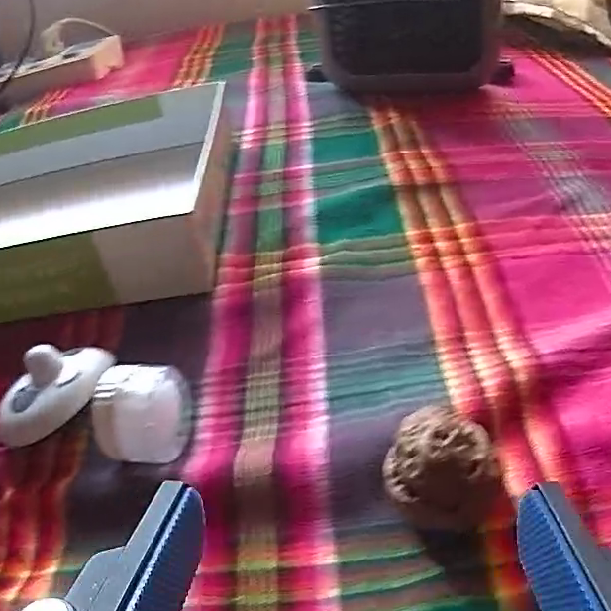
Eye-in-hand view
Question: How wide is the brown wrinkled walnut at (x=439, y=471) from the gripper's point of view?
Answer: 2.8 cm

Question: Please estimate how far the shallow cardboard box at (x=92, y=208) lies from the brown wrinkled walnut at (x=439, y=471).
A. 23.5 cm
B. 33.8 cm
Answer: A.

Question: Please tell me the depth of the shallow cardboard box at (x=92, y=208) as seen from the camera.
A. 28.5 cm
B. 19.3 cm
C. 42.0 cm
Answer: A.

